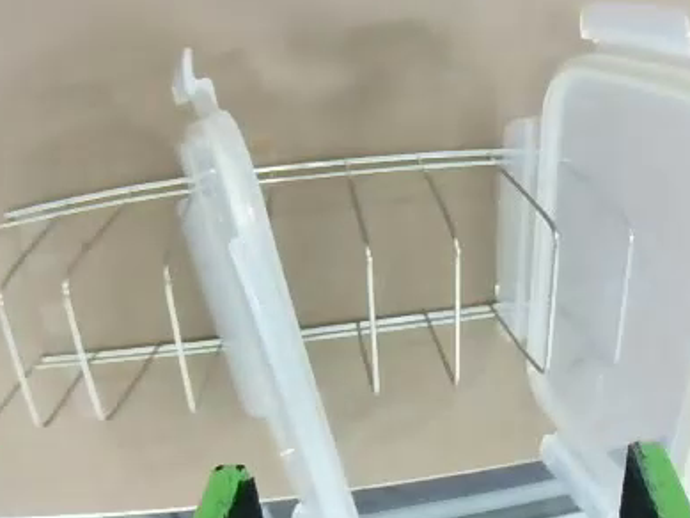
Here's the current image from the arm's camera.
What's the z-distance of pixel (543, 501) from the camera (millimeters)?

1478 mm

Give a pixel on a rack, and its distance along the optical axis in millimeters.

(369, 314), 348 mm

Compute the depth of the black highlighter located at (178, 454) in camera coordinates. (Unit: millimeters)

no black highlighter in this image

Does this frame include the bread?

no

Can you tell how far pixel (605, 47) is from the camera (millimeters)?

235 mm

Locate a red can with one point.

not in the image

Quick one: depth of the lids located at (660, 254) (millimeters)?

222 mm

